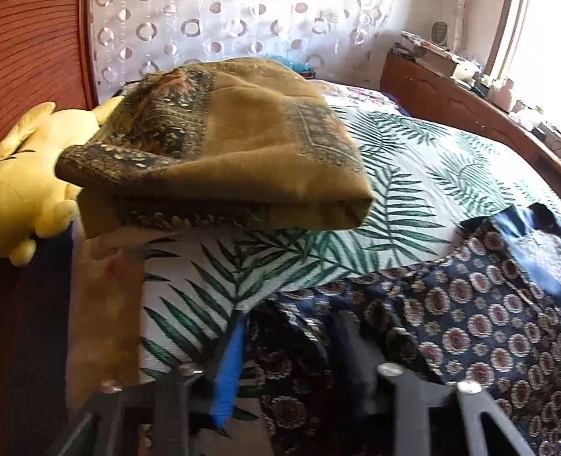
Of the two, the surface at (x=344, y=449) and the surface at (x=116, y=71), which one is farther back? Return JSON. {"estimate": "surface at (x=116, y=71)"}
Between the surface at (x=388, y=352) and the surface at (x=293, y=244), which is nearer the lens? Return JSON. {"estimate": "surface at (x=388, y=352)"}
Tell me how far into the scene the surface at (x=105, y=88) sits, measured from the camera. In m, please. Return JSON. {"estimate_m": 1.461}
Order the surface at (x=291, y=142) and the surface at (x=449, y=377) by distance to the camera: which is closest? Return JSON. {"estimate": "surface at (x=449, y=377)"}
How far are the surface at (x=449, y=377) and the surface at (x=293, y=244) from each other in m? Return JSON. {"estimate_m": 0.111}
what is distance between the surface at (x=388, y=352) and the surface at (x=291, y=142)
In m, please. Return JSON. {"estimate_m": 0.111}
